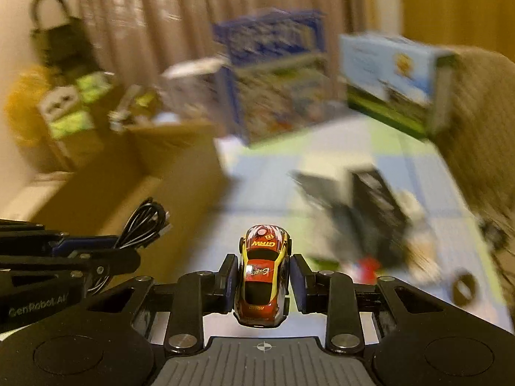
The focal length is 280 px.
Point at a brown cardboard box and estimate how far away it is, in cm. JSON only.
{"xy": [114, 181], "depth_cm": 50.3}
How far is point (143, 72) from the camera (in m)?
1.674
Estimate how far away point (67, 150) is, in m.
1.209
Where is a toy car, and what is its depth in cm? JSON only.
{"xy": [265, 248], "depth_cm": 13.0}
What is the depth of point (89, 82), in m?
1.285
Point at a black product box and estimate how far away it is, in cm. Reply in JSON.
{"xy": [380, 223], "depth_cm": 29.3}
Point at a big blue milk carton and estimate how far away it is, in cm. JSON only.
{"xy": [399, 80], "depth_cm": 52.8}
